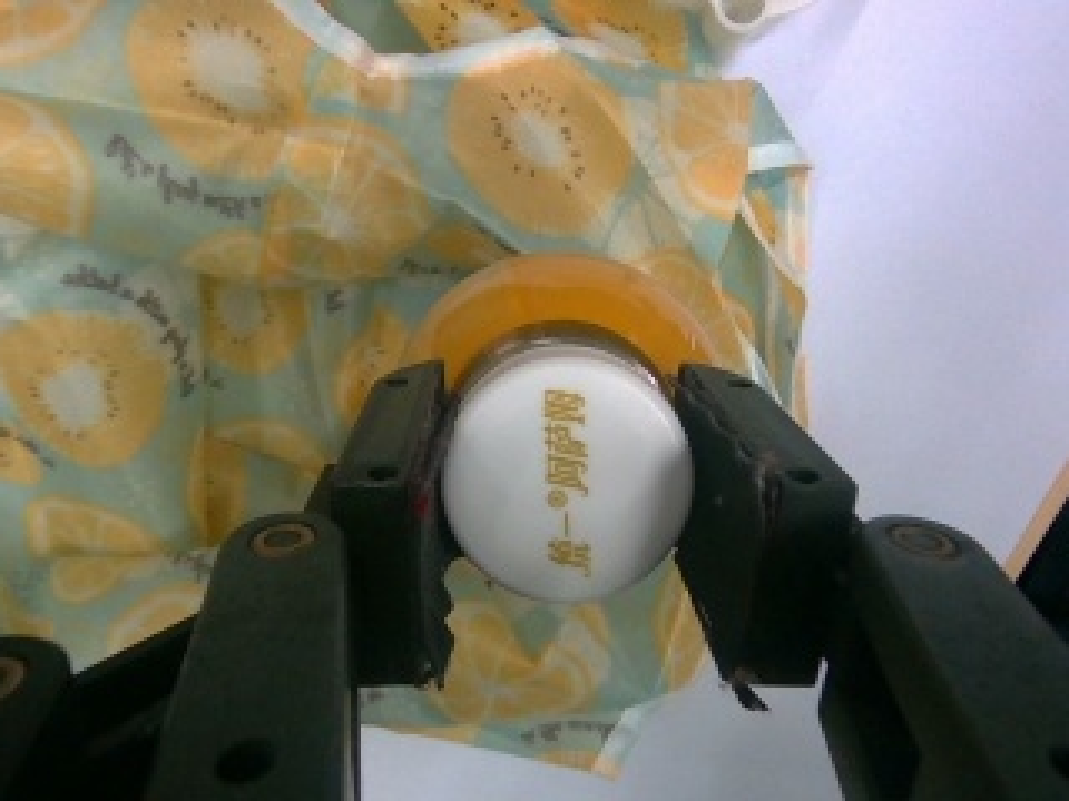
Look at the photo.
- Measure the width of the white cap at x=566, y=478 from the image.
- 0.031 m
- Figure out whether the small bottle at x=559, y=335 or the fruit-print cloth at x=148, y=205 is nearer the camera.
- the small bottle
